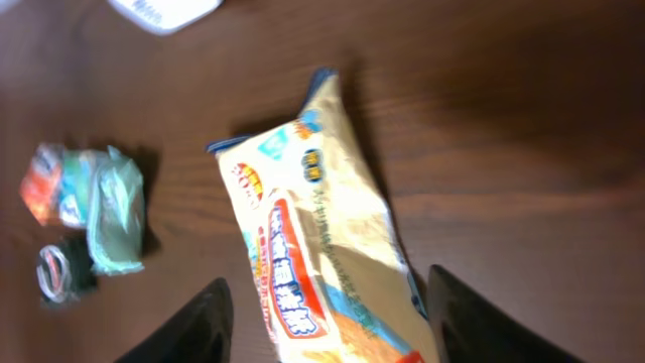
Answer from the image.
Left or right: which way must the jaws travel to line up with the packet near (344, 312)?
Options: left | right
right
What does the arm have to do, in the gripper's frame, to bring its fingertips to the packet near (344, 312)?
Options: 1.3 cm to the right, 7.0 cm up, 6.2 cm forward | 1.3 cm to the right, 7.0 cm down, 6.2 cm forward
1.3 cm to the right, 7.0 cm down, 6.2 cm forward
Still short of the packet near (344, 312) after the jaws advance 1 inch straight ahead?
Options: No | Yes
Yes
